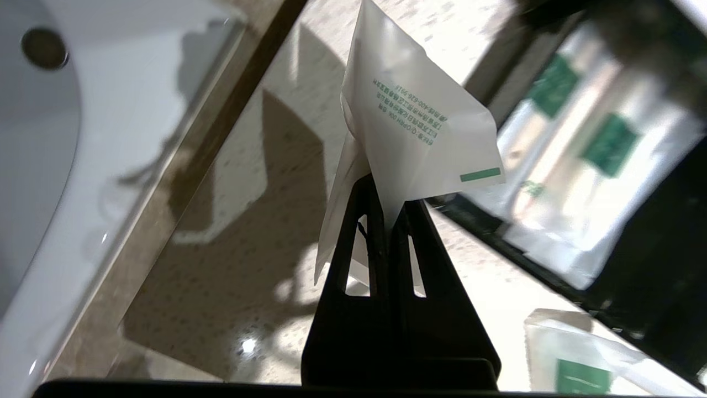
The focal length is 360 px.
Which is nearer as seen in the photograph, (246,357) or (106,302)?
(246,357)

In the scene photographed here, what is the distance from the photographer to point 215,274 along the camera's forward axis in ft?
0.695

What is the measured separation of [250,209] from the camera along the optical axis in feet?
0.677

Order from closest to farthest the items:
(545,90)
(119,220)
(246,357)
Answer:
(545,90) → (246,357) → (119,220)

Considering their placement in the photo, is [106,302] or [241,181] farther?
[106,302]

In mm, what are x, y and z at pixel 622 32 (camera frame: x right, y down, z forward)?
(136, -86, 177)

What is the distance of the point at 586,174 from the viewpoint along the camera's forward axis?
199 mm

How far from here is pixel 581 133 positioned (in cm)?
19.6

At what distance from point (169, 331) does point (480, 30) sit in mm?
254

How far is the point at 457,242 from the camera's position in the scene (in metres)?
0.228

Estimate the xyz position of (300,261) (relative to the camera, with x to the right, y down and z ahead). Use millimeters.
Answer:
(-32, 35, 218)

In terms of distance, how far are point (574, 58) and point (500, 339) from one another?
0.601ft

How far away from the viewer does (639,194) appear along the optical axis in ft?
0.691

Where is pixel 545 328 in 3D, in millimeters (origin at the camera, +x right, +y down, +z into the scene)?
(137, 88, 250)

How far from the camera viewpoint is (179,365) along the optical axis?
0.719 feet

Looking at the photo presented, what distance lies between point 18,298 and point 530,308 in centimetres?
55.5

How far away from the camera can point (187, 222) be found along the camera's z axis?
0.204m

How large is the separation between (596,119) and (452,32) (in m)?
0.093

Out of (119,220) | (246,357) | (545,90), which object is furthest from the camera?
(119,220)

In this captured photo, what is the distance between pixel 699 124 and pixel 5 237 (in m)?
0.641

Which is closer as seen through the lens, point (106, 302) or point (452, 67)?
point (452, 67)

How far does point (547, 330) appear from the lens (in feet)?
0.822

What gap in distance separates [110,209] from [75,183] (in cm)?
4.5
